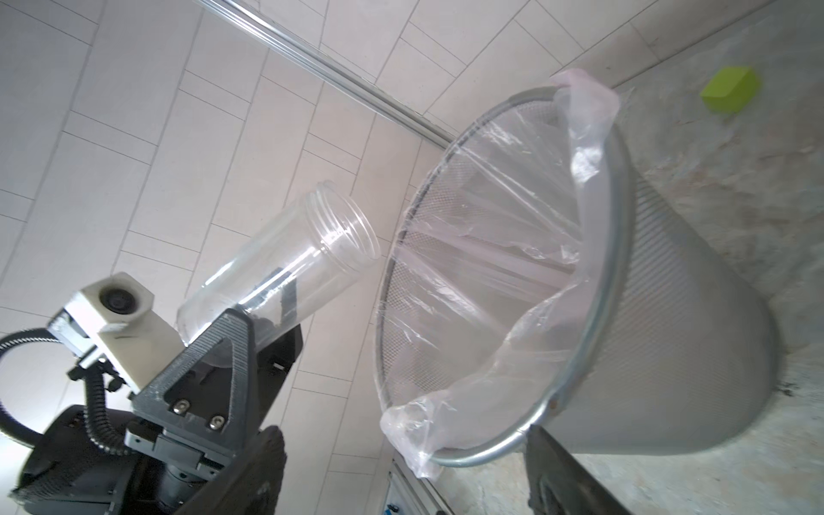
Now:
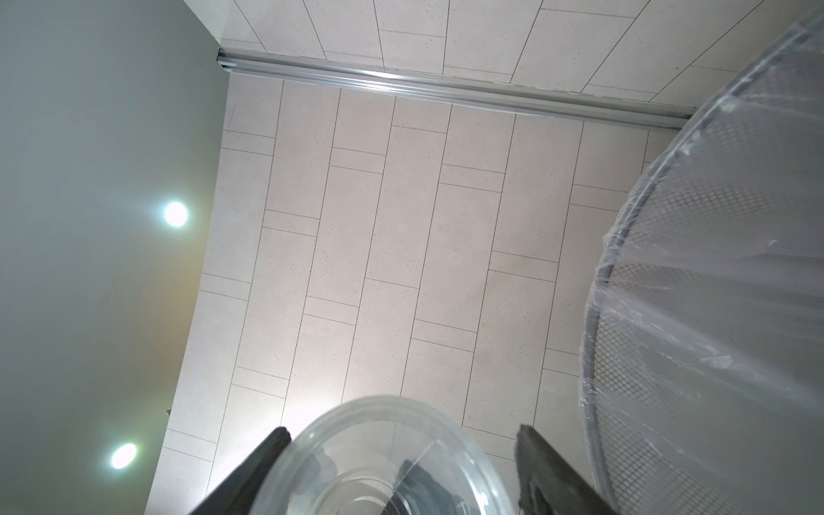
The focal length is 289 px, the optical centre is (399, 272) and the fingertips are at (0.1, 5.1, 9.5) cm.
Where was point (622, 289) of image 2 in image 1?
[409, 247]
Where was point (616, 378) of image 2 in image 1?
[398, 302]
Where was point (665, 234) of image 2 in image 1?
[431, 217]
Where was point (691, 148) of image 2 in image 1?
[444, 168]
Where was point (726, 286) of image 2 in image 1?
[453, 250]
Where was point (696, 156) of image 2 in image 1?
[445, 174]
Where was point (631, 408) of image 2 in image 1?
[401, 316]
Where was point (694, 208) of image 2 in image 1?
[445, 204]
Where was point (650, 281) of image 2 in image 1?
[423, 245]
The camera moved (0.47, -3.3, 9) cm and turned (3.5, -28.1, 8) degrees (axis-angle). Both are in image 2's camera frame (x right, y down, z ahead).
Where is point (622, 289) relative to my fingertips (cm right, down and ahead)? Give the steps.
Match in image 1: (409, 247)
Lens distortion: small
With the camera's turn undone = (409, 247) rotated by (-3.5, 28.1, -8) degrees = (562, 250)
Shift in x = 562 − 622 = -60 px
Pixels from centre = 562 − 399 = 163 px
Depth = (focal length × move right − pixels from centre × move ahead) ÷ shift = (289 × 0.47 − 163 × 9) ÷ (-60) = (135.83 − 1467) ÷ (-60) = -1331.17 ÷ (-60) = 22.2 cm
Right of the camera ≈ 17.2 cm
Down from the camera ≈ 1.1 cm
Offset = (right, down, depth) − fingertips = (17.2, 1.1, 22.2) − (0.1, 5.1, 9.5) = (17.1, -4.0, 12.7) cm
Would closing now pinch that exact spot? no
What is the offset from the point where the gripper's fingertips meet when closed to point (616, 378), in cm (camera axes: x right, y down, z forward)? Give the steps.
Match in image 1: (398, 302)
Lens distortion: small
With the camera's turn undone = (398, 302) rotated by (-3.5, 28.1, -8) degrees = (559, 314)
Shift in y = 314 − 378 = -64 px
Pixels from centre = 314 − 272 = 42 px
Depth = (focal length × move down − pixels from centre × move ahead) ÷ shift = (289 × (-3.3) − 42 × 9) ÷ (-64) = (-953.7 − 378) ÷ (-64) = -1331.7 ÷ (-64) = 20.8 cm
Right of the camera ≈ 15.7 cm
Down from the camera ≈ 7.1 cm
Offset = (right, down, depth) − fingertips = (15.7, 7.1, 20.8) − (0.1, 5.1, 9.5) = (15.6, 2.0, 11.3) cm
Would closing now pinch that exact spot? no
